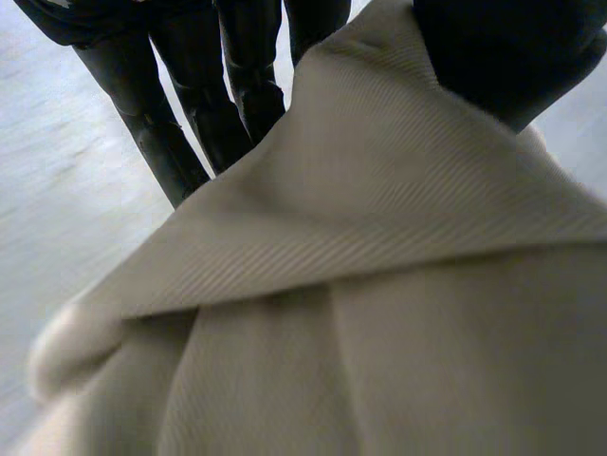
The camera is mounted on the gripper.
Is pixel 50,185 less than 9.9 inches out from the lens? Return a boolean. false
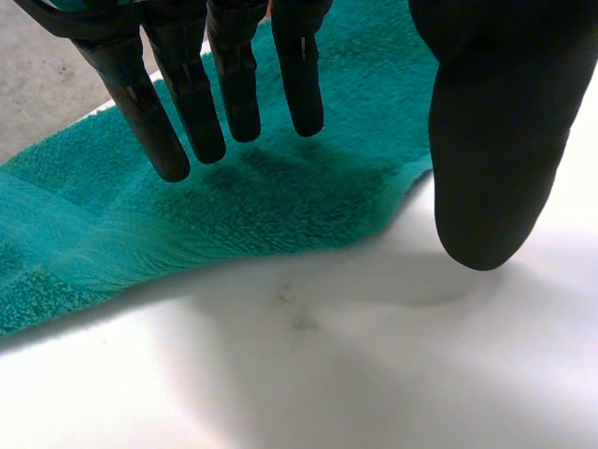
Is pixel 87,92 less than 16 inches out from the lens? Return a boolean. false
